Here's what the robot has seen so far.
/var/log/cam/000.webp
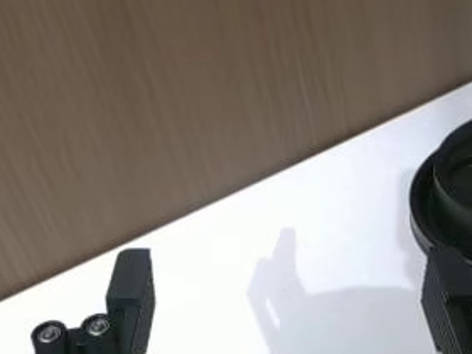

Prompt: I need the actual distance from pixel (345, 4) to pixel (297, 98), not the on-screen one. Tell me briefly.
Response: Best guess: 2.5 inches.

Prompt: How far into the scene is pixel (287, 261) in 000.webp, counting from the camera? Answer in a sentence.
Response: It's 14.7 inches away.

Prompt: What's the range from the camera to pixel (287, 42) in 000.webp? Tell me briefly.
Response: About 14.9 inches.

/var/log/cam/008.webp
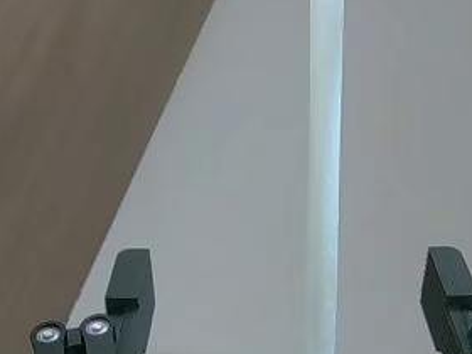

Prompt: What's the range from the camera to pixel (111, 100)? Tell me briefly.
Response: 25.1 inches, roughly.

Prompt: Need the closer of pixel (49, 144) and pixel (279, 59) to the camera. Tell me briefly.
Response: Closer: pixel (49, 144)

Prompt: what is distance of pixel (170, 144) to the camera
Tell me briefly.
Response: Looks like 29.1 inches.

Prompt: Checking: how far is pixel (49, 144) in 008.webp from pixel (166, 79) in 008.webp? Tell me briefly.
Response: Estimated: 7.7 inches.

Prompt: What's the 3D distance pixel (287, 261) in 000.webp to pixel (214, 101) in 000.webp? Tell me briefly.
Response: approx 3.9 inches

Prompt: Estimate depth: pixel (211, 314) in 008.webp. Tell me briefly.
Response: 26.9 inches, roughly.

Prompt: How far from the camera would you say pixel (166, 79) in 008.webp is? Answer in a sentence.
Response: It's about 28.7 inches away.

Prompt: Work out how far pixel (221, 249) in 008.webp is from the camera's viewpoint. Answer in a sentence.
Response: I'd estimate 27.4 inches.

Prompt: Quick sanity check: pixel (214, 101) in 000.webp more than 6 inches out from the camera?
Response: Yes.

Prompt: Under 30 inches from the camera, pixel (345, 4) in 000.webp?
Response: Yes.

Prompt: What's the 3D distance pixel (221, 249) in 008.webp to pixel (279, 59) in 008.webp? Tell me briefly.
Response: Roughly 8.4 inches in a straight line.

